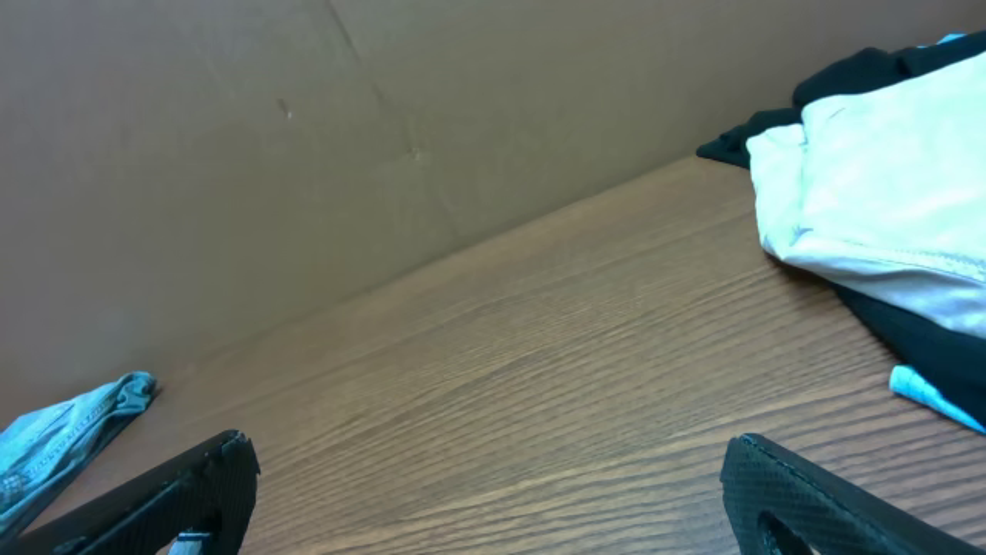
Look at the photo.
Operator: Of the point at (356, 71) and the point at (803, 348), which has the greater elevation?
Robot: The one that's higher is the point at (356, 71).
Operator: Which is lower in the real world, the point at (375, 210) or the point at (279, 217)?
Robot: Of the point at (375, 210) and the point at (279, 217), the point at (375, 210) is lower.
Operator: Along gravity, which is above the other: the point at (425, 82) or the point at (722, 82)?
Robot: The one that's higher is the point at (425, 82).
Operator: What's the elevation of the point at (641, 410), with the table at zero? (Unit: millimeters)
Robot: The point at (641, 410) is 0 mm above the table.
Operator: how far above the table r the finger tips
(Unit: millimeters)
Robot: To bring its tips level with the table, the hand must descend 180 mm.
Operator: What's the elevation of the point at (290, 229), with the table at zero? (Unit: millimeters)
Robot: Relative to the table, the height of the point at (290, 229) is 118 mm.
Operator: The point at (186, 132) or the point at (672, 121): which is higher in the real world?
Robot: The one that's higher is the point at (186, 132).
